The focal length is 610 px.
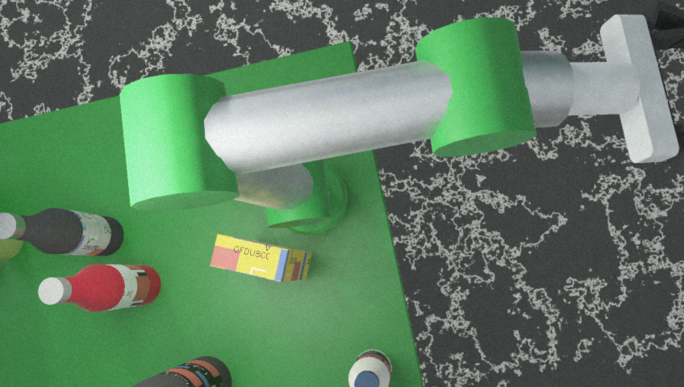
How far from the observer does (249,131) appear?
0.448 meters

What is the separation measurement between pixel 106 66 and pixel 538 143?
1.260 metres

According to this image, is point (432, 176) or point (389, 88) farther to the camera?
point (432, 176)

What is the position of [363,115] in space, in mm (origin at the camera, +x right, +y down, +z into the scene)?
(16, -58, 453)

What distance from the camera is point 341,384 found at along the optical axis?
854 millimetres

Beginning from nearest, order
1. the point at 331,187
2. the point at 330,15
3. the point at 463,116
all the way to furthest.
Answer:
the point at 463,116 → the point at 331,187 → the point at 330,15

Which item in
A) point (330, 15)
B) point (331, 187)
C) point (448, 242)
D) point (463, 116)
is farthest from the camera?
point (330, 15)

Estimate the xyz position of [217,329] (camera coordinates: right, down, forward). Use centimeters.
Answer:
(-18.2, 19.8, 88.4)

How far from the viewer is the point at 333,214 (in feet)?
2.788

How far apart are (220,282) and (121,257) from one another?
16.0cm

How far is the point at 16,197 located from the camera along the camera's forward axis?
946 millimetres

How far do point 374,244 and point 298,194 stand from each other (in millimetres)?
217

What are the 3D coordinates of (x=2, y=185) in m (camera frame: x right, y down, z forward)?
(-0.534, -0.013, 0.952)

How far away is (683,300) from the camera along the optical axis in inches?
60.41

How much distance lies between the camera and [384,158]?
1.667 meters

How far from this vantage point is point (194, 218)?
909mm

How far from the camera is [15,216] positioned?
69.9 centimetres

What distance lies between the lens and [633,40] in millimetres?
519

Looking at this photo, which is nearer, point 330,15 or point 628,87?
point 628,87

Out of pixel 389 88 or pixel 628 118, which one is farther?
pixel 628 118

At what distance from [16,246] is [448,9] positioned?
1.260m

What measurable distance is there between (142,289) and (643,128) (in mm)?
653
